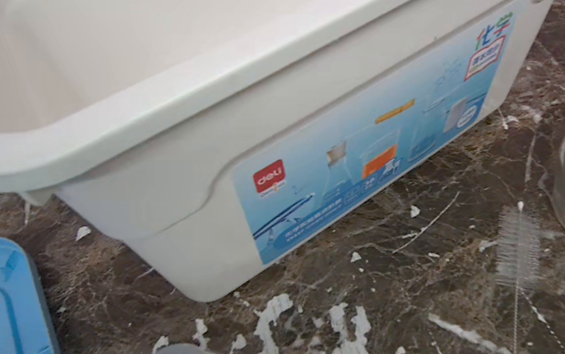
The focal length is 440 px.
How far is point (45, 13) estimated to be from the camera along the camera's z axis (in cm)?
30.6

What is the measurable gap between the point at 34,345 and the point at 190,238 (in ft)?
0.477

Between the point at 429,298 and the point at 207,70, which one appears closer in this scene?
the point at 207,70

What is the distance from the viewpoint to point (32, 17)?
30.1 centimetres

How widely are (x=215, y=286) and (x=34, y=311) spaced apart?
12.1 cm

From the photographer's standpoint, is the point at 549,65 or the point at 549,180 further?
the point at 549,65

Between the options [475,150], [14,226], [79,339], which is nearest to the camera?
[79,339]

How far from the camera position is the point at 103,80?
343 mm

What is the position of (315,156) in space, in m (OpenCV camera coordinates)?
(0.017, -0.009, 0.214)

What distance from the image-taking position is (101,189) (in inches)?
6.21

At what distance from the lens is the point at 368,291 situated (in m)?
0.267

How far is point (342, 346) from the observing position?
252 mm

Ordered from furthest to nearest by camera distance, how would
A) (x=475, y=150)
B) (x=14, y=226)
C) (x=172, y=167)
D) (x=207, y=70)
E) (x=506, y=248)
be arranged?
(x=14, y=226), (x=475, y=150), (x=506, y=248), (x=172, y=167), (x=207, y=70)

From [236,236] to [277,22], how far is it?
0.376 ft

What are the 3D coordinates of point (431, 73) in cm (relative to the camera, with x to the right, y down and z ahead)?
(7.9, -5.1, 22.4)

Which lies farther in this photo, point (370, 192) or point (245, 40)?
point (370, 192)

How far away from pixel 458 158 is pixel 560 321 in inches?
4.89

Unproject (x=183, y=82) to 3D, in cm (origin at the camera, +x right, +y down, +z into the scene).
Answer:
(-2.8, -2.5, 13.5)

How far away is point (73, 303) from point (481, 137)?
0.301 m

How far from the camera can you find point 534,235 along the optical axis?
252 mm

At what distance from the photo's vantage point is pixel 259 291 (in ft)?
0.919

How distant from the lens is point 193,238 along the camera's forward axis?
0.680ft

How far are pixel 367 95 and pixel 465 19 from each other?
0.060 m
